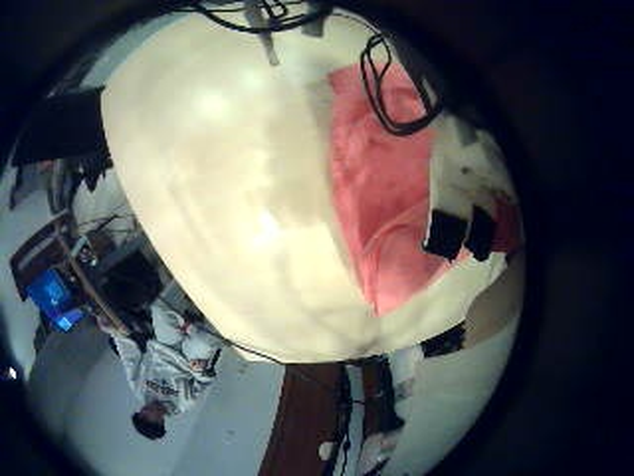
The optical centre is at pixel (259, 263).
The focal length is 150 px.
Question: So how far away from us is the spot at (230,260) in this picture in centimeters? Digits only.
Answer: 19.5

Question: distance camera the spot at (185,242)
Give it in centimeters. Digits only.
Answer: 20.0

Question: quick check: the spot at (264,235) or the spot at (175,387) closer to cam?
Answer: spot at (264,235)

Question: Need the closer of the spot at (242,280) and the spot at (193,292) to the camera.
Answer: spot at (242,280)

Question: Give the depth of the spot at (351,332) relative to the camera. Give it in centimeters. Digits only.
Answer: 21.4

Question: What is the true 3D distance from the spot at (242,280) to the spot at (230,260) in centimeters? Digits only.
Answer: 3.5

